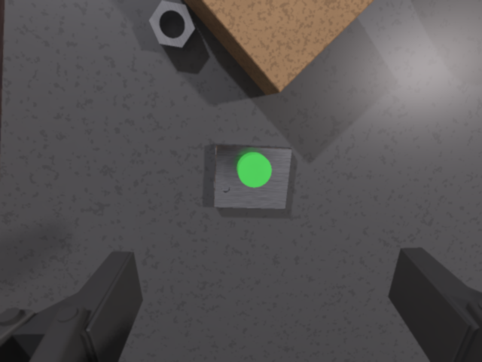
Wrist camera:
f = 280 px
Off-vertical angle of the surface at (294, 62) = 90 deg
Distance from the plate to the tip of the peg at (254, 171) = 0.013 m
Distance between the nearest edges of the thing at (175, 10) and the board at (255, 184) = 0.087 m
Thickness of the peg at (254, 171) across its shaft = 0.031 m
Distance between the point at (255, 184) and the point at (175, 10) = 0.161 m
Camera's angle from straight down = 16 deg
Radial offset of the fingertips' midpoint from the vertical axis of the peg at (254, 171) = 0.021 m
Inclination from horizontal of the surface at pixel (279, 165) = 0 deg
